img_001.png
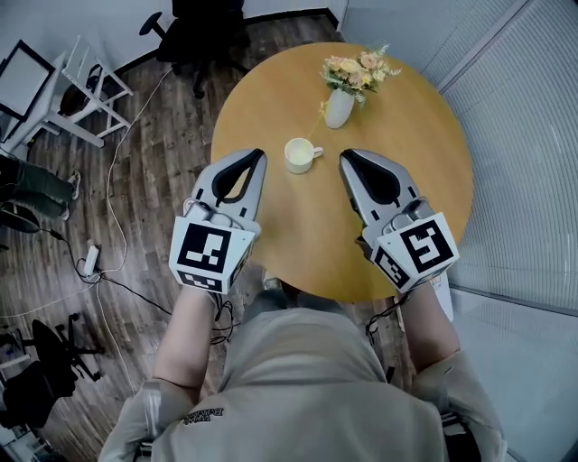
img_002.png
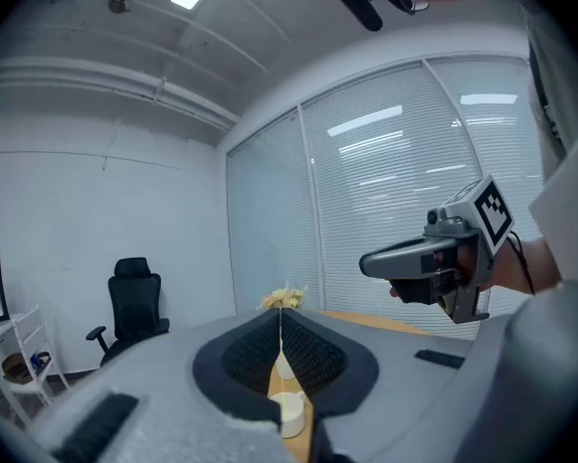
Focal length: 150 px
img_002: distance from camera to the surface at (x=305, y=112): 1150 millimetres.
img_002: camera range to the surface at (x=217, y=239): 1826 millimetres.
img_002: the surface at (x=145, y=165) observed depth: 1200 millimetres.
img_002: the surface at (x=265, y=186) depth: 1393 millimetres.
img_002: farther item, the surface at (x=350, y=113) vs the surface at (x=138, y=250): The surface at (x=138, y=250).
